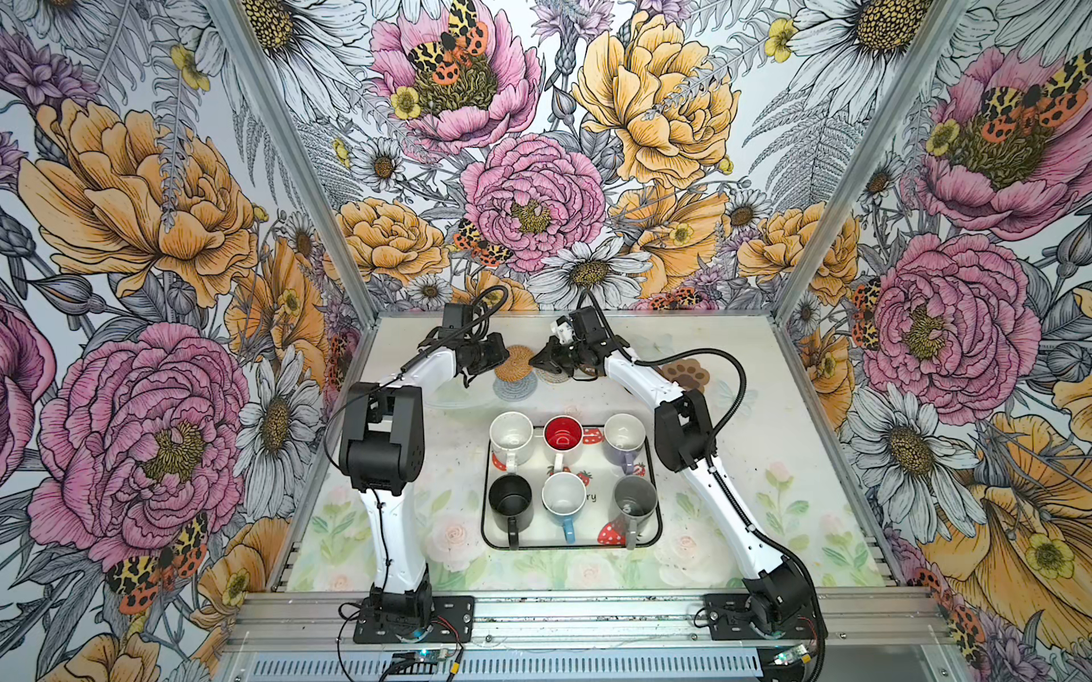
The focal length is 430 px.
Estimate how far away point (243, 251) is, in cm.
78.1
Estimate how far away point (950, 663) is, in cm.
71.9
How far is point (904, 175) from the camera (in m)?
0.851
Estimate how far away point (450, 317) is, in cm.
83.0
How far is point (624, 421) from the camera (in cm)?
91.8
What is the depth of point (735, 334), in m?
1.222
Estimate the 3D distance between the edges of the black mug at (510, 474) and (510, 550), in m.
0.133
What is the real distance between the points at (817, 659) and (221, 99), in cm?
136.8
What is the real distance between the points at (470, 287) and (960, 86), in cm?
108.5
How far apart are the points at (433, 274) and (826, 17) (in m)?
0.999
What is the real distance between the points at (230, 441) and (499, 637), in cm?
57.2
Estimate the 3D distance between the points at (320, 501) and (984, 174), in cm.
133.1
